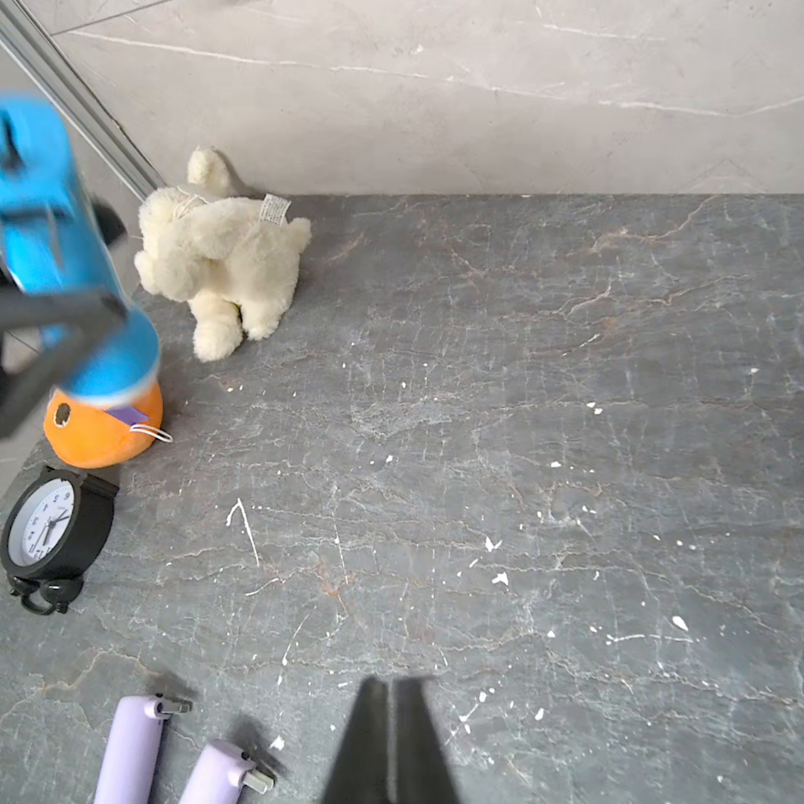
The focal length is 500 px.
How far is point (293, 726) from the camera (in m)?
0.363
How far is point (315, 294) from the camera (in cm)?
55.8
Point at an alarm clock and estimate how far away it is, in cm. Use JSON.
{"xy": [52, 525], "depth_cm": 50.7}
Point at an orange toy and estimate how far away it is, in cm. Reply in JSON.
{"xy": [98, 434], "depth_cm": 47.8}
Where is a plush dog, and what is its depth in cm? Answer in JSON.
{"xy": [219, 260], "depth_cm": 50.7}
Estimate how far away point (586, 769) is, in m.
0.292
